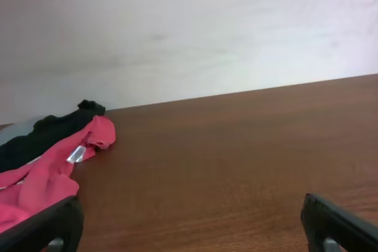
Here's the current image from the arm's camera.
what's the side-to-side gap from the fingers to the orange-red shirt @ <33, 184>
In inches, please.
8.3 in left

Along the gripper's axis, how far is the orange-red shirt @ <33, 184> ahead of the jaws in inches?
6.3 in

